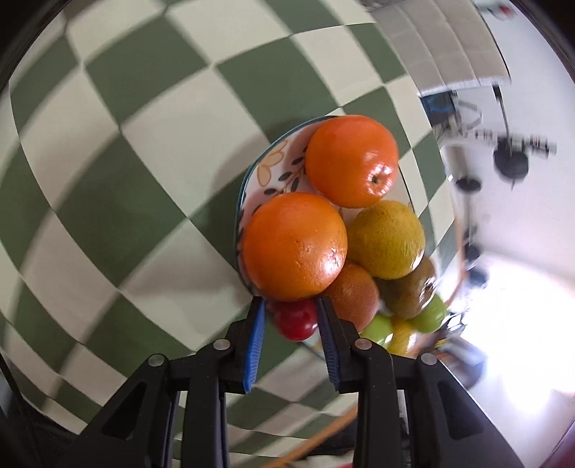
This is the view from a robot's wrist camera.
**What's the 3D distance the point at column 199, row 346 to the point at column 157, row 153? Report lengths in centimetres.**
14.7cm.

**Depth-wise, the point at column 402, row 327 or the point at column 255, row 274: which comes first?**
The point at column 255, row 274.

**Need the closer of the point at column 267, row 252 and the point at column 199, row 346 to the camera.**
The point at column 267, row 252.

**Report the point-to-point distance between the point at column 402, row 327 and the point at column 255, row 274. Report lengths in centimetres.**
19.4cm.

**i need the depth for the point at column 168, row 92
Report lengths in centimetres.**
10.0cm.

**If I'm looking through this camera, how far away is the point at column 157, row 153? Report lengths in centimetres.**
11.0cm.

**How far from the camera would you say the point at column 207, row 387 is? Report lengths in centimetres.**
5.4cm.

